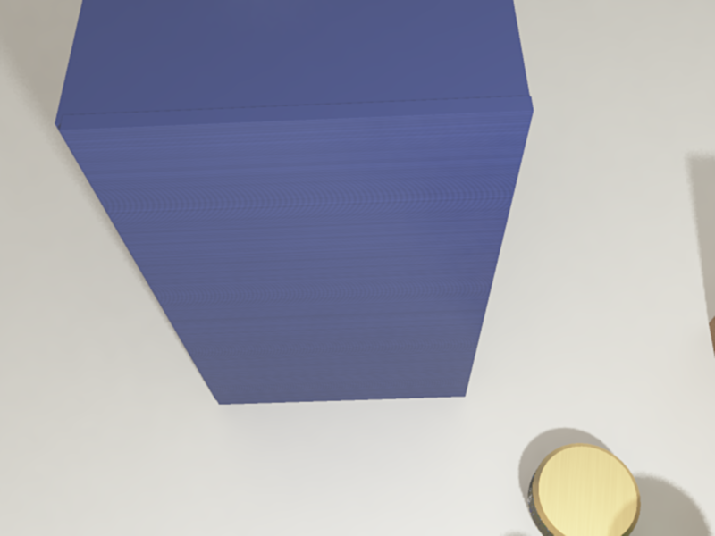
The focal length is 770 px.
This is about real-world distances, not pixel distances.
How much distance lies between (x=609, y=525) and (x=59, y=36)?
818mm

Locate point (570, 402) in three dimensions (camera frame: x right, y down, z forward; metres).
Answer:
(0.191, 0.120, 0.688)

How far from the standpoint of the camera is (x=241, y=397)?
686 mm

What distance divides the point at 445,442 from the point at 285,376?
0.506ft

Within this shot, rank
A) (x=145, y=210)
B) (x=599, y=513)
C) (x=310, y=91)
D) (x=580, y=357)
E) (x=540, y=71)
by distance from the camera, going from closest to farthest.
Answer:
1. (x=310, y=91)
2. (x=145, y=210)
3. (x=599, y=513)
4. (x=580, y=357)
5. (x=540, y=71)

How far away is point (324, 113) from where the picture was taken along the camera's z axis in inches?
14.31

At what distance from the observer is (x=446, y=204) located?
0.42 metres

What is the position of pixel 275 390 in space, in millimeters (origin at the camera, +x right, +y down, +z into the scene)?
(-71, 107, 672)

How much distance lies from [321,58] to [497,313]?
1.349 ft

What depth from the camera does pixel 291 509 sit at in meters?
0.65

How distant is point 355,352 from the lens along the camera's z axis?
60.2 centimetres

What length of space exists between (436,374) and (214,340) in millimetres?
190

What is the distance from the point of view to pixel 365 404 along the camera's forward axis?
2.279ft

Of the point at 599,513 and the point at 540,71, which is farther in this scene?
the point at 540,71

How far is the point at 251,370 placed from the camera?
0.63m

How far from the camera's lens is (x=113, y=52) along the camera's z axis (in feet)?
1.28

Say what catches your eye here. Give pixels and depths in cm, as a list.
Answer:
- can (584, 493): 61.4 cm

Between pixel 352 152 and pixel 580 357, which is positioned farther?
pixel 580 357
